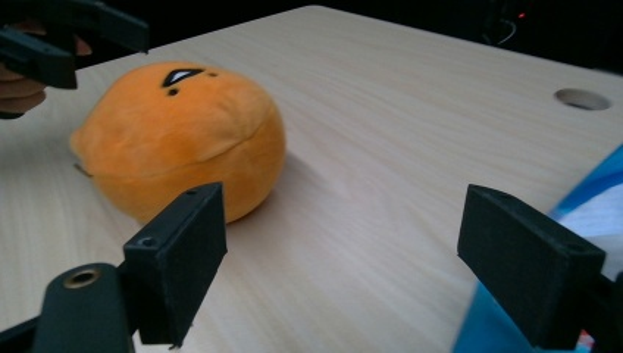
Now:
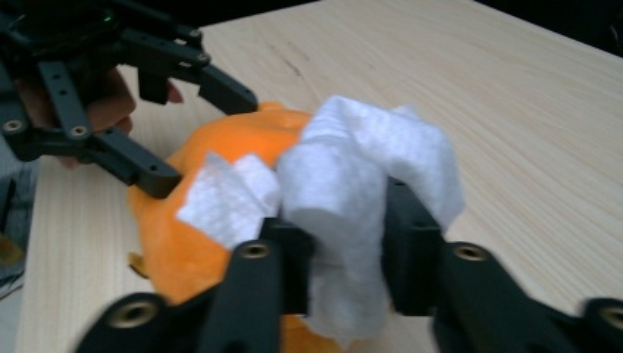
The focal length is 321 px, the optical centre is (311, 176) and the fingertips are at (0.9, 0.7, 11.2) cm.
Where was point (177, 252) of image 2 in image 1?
[109, 139]
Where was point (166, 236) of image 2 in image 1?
[100, 135]
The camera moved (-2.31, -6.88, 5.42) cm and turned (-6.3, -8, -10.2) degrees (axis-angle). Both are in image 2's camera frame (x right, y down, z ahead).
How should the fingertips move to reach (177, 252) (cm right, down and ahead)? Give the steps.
In image 1: (109, 139)
Lens distortion: small
Without the rotation = (109, 139) rotated by (6.3, 8, 10.2) degrees = (175, 77)
Disparity in y = 77 - 252 = -175 px
Pixels from centre = 77 - 176 = -99 px
Depth = (focal length × move down - pixels from centre × move ahead) / disparity = (321 × (-6.88) - (-99) × 5.42) / (-175) = (-2208.48 - (-536.58)) / (-175) = -1671.9 / (-175) = 9.6 cm
Right of the camera = (x - centre x) × depth / focal length = (177 - 311) × 9.6 / 321 = -4.0 cm
Down from the camera = (y - centre y) × depth / focal length = (252 - 176) × 9.6 / 321 = 2.3 cm
From the fingertips = (right, down, depth) - fingertips = (-4.0, 2.3, 9.6) - (0.9, 0.7, 11.2) = (-4.9, 1.6, -1.6) cm
Between the fingers? maybe
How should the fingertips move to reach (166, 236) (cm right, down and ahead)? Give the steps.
In image 1: (100, 135)
Lens distortion: small
Without the rotation = (100, 135) rotated by (6.3, 8, 10.2) degrees = (167, 72)
Disparity in y = 72 - 236 = -164 px
Pixels from centre = 72 - 176 = -104 px
Depth = (focal length × move down - pixels from centre × move ahead) / disparity = (321 × (-6.88) - (-104) × 5.42) / (-164) = (-2208.48 - (-563.68)) / (-164) = -1644.8 / (-164) = 10.0 cm
Right of the camera = (x - centre x) × depth / focal length = (166 - 311) × 10.0 / 321 = -4.5 cm
Down from the camera = (y - centre y) × depth / focal length = (236 - 176) × 10.0 / 321 = 1.9 cm
From the fingertips = (right, down, depth) - fingertips = (-4.5, 1.9, 10.0) - (0.9, 0.7, 11.2) = (-5.4, 1.2, -1.2) cm
Between the fingers? no
